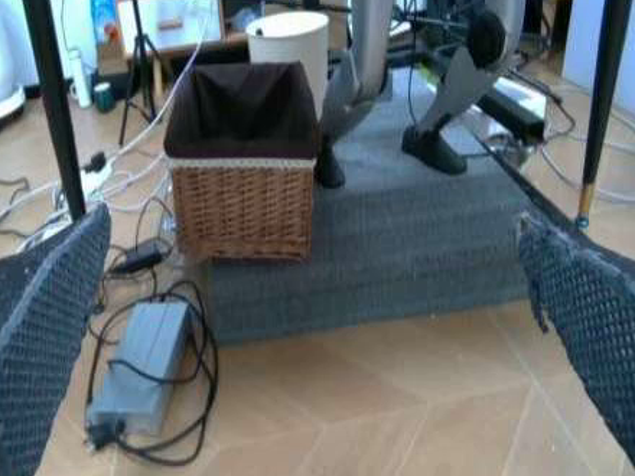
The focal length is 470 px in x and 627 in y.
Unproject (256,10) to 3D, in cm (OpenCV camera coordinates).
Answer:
(-29.5, -81.3, 216.9)

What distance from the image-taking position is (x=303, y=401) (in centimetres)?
91.5

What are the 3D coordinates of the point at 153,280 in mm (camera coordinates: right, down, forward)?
(-434, 83, 1193)

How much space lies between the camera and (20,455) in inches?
2.98

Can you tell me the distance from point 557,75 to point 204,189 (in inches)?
66.92

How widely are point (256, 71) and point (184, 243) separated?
0.45 metres

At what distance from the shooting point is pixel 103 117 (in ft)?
6.84

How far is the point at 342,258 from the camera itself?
103.3cm

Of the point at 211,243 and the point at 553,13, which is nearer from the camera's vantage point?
the point at 211,243

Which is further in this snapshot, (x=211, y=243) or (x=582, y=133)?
(x=582, y=133)

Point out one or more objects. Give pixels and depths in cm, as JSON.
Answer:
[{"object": "wicker basket", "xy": [241, 162], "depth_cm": 91.7}]

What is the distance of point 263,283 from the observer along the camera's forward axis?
0.99 metres

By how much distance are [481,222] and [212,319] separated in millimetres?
621

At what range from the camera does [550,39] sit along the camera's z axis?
2198 mm

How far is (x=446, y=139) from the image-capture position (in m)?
1.40

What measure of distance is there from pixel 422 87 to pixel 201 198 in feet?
3.48

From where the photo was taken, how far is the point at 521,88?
1.71 metres

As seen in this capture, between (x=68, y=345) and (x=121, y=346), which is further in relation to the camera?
(x=121, y=346)
